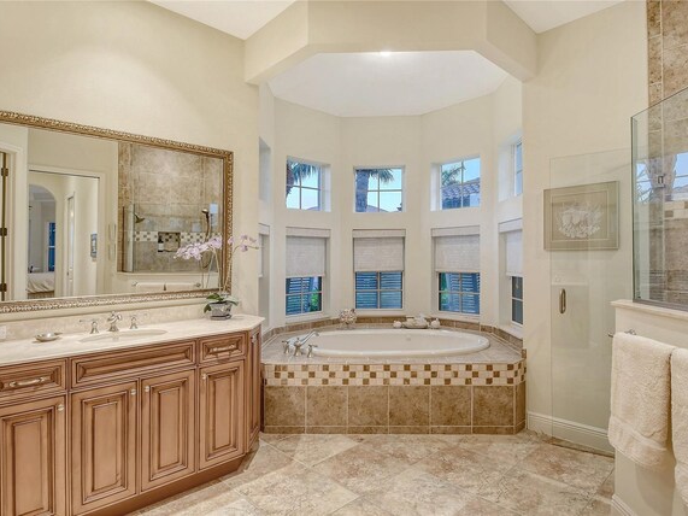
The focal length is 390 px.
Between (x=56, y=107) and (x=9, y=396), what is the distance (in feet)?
5.13

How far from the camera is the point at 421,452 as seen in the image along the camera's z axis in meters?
2.66

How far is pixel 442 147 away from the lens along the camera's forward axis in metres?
4.39

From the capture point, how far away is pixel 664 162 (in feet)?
7.25

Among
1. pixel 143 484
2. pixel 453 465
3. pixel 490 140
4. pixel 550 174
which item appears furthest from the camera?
pixel 490 140

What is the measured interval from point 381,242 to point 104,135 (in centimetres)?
301

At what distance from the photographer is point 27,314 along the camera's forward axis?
2.10m

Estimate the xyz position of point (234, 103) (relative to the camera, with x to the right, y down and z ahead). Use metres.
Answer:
(-0.83, -1.18, 2.97)

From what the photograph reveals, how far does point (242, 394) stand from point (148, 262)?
1.06 metres

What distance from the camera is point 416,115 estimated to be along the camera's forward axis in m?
4.53

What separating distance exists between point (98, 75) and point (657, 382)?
10.6 feet

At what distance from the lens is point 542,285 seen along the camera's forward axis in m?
3.01

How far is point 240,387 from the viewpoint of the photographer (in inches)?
95.0

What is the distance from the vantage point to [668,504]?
161cm

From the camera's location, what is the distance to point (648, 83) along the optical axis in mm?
2534

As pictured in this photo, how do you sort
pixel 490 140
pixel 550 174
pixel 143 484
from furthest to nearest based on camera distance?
1. pixel 490 140
2. pixel 550 174
3. pixel 143 484

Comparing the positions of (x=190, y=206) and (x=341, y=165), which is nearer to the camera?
(x=190, y=206)

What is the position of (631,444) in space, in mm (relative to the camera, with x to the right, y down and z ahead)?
(1195, 772, 1626)

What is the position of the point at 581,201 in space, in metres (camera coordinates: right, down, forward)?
(1.70, -0.40, 2.80)

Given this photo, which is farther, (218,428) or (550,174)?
(550,174)

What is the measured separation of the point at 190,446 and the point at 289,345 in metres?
1.21

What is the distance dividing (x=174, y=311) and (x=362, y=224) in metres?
2.49

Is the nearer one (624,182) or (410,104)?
(624,182)
